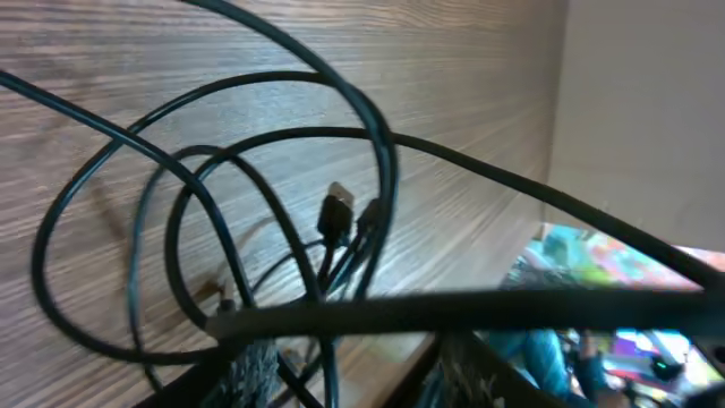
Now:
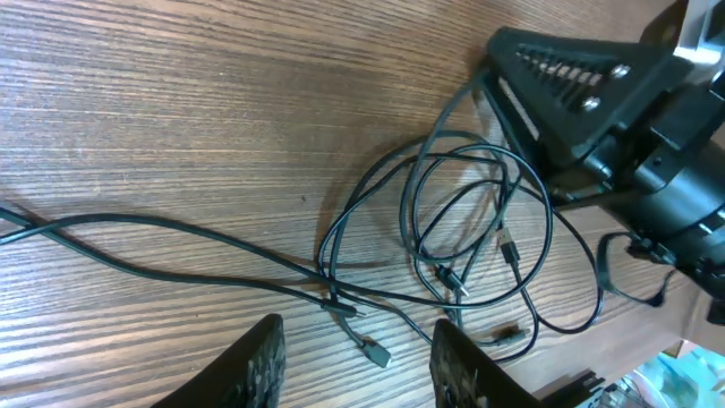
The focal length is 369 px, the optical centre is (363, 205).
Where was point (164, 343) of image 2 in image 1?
out of view
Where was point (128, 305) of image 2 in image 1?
out of view
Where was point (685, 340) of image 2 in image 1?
[546, 223]
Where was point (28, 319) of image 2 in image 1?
out of view
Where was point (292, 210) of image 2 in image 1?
out of view
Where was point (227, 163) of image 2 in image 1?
out of view
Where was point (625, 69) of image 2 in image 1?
out of view
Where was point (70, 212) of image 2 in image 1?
out of view
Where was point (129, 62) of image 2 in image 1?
out of view
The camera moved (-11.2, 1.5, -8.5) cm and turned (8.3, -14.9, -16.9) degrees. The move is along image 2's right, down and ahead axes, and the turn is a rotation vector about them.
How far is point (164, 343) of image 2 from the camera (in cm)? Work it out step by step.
In image 1: out of view, so can't triangulate
Depth ≈ 18.6 cm
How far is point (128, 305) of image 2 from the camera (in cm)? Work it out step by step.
In image 1: out of view, so can't triangulate
Depth ≈ 17.3 cm
